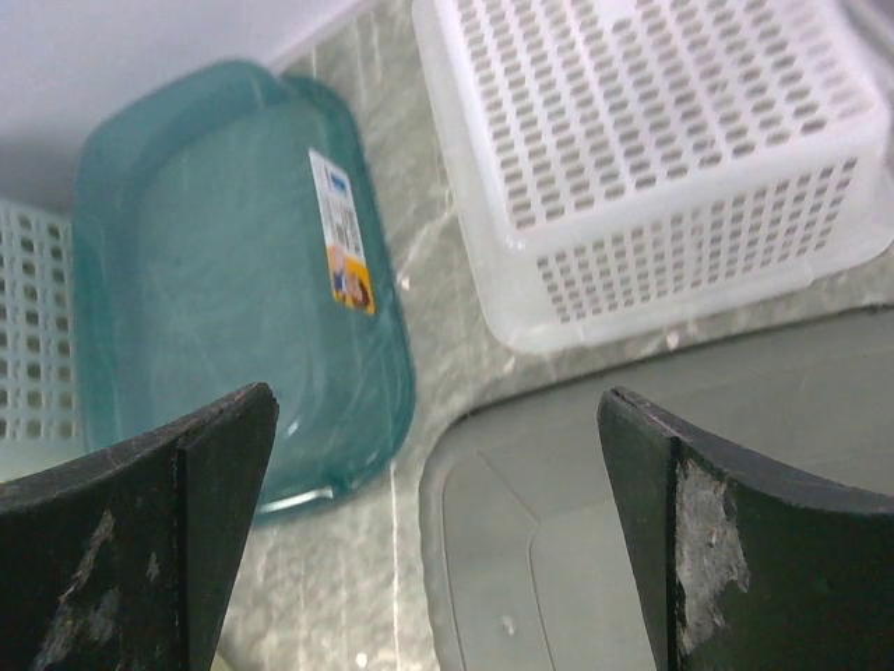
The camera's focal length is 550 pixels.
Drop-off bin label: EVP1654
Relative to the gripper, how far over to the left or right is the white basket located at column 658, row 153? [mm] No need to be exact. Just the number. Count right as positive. +105
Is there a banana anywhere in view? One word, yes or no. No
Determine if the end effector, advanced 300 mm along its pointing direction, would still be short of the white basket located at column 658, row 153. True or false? false
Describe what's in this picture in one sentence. Two dark gripper fingers reach in over a speckled grey surface holding a teal plastic tub, white perforated baskets and a grey tray-like item.
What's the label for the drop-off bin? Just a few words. Bin label EVP1654
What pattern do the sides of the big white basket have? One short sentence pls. They have a grid of small rectangular holes.
